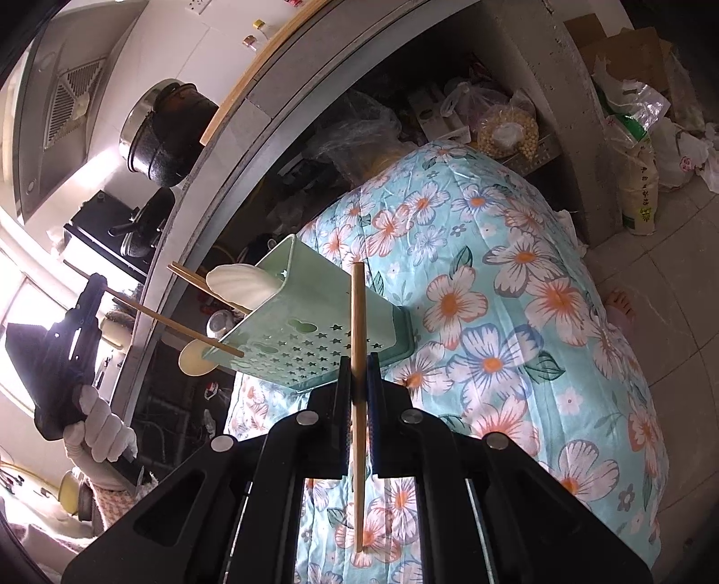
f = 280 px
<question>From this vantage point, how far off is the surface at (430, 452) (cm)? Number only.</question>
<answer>6.3</answer>
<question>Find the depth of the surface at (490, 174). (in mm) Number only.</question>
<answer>294</answer>
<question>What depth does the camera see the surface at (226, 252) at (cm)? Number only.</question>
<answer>125.8</answer>
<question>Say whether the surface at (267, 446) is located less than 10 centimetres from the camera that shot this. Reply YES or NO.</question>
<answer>YES</answer>
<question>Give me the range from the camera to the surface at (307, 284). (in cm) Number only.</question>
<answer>19.1</answer>
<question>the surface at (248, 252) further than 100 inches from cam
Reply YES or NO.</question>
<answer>NO</answer>
